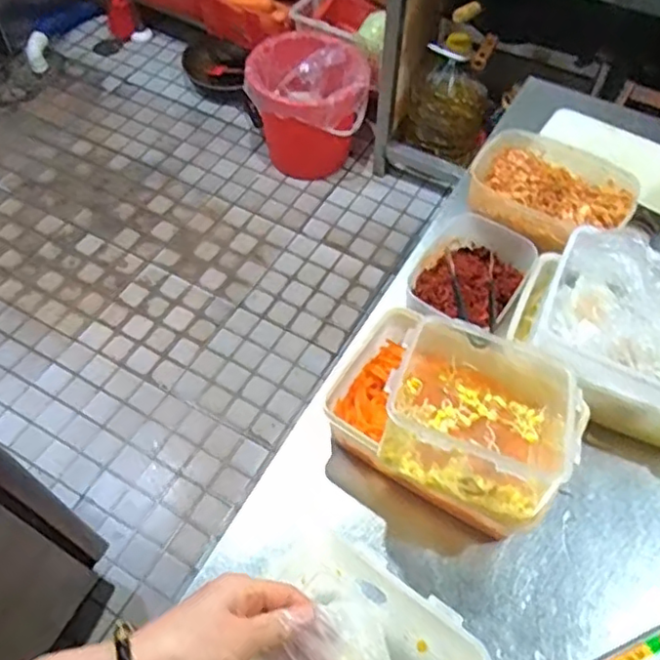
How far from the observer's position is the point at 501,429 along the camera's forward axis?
0.586 m

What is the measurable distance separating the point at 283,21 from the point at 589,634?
176.1cm

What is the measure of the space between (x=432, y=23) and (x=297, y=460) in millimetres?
1387

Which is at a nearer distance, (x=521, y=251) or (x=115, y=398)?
(x=521, y=251)

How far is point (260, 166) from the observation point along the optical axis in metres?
1.935

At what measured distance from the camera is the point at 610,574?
0.568 meters

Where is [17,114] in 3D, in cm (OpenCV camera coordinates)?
(-101.3, -69.6, 202.3)

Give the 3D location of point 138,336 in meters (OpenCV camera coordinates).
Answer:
(-0.493, 0.017, 1.600)

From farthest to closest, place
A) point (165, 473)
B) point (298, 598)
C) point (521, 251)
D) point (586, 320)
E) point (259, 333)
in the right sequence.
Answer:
point (259, 333)
point (165, 473)
point (521, 251)
point (586, 320)
point (298, 598)

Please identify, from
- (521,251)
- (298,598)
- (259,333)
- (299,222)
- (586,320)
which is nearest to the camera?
(298,598)

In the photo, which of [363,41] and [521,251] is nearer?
[521,251]

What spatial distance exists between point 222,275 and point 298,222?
0.276 m

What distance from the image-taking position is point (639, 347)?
584mm

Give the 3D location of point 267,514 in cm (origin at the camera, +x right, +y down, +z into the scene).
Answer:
(-6.1, 17.7, 59.6)

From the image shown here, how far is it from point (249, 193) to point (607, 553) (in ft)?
4.950

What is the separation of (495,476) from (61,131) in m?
1.968

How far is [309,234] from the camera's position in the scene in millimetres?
1765

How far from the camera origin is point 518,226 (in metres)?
0.706

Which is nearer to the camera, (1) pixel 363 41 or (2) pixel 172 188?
(1) pixel 363 41

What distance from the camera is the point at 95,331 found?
62.90 inches

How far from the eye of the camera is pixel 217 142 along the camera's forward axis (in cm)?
196.7

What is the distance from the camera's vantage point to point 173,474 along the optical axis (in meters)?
1.406

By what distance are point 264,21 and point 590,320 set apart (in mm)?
1634
